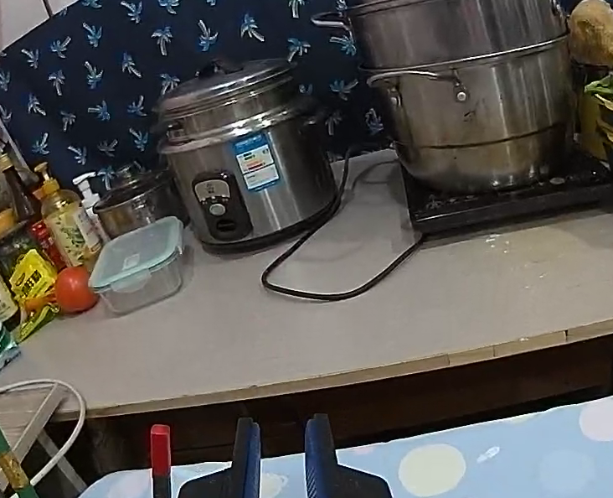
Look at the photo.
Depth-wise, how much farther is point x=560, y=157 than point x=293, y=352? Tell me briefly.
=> Something like 86 mm.
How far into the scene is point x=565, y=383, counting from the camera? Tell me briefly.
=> Roughly 585 mm from the viewpoint.
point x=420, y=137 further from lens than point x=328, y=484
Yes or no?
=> Yes
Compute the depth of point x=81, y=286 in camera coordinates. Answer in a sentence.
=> Its depth is about 784 mm.
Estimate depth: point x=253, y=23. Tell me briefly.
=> Estimated at 898 mm.
